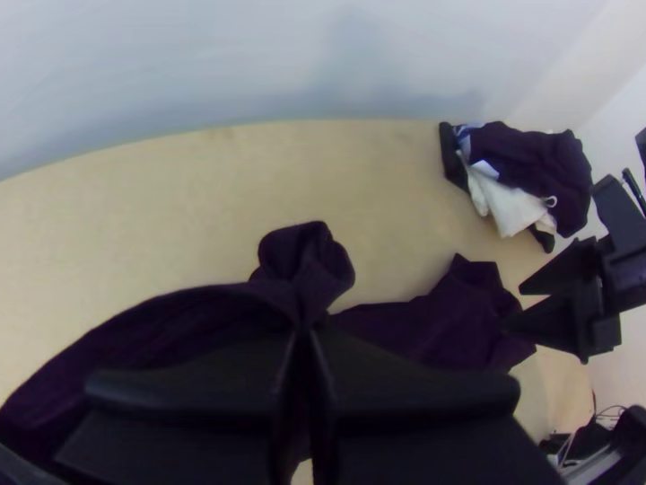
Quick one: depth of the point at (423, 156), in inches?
About 20.1 in.
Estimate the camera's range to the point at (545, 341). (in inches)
About 6.9 in.
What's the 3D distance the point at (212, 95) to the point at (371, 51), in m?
About 0.262 m.
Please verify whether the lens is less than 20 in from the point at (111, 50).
Yep.
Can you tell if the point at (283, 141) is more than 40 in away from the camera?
Nope.
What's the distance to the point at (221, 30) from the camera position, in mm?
About 302 mm.
